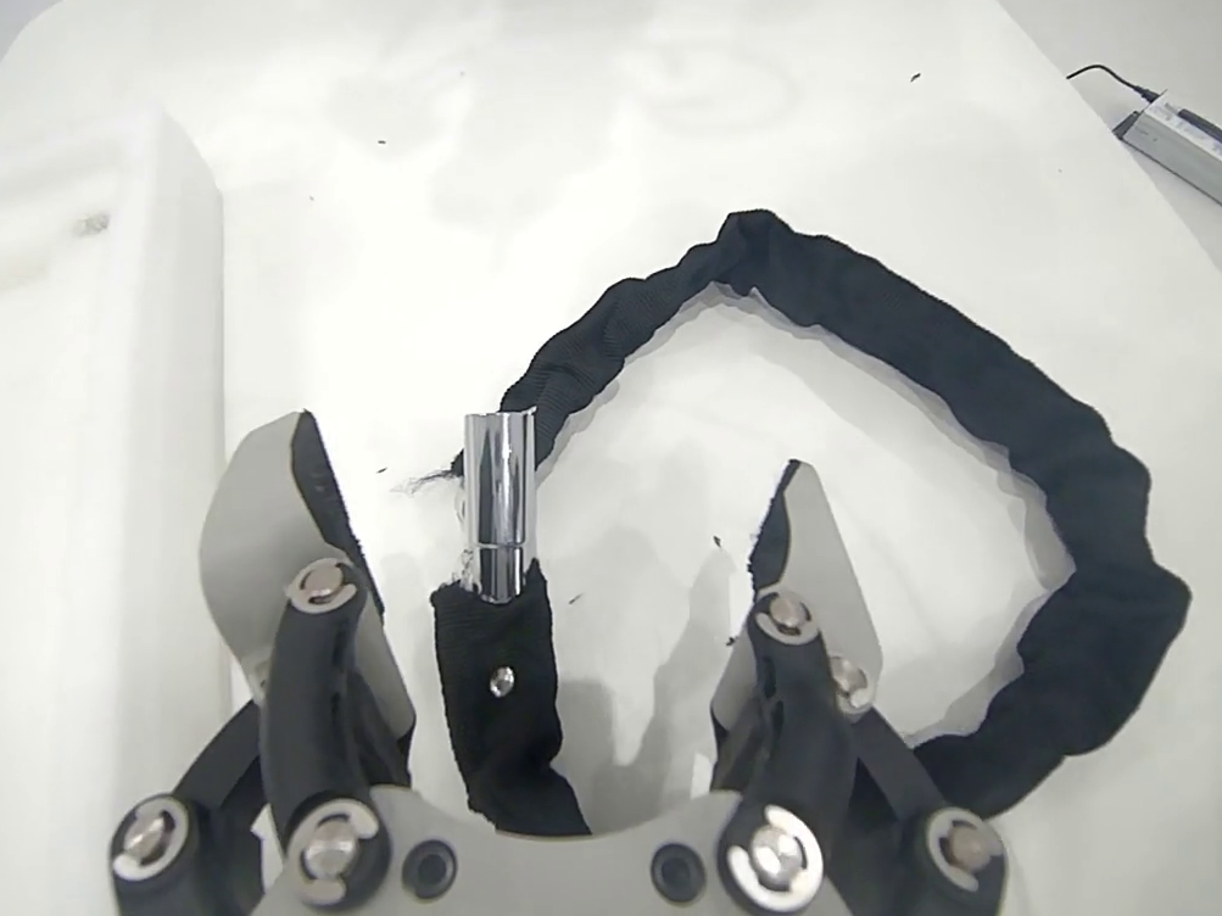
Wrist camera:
(1) open gripper how much for the silver cylinder in m?
Solution: 0.018m
(2) Could you tell me how long the silver cylinder is in the real world in m?
Solution: 0.047m
(3) depth of the silver cylinder
Measure in m.
Solution: 0.147m
